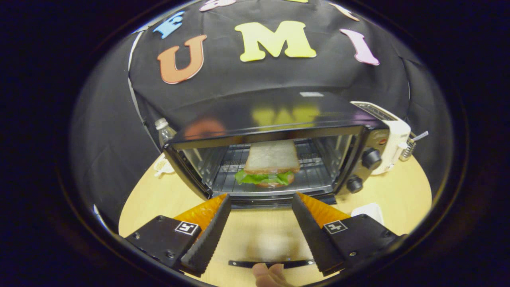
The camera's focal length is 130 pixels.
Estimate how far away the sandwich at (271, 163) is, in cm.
27.4
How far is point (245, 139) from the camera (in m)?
0.151
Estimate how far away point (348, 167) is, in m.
0.161
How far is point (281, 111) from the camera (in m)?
0.197
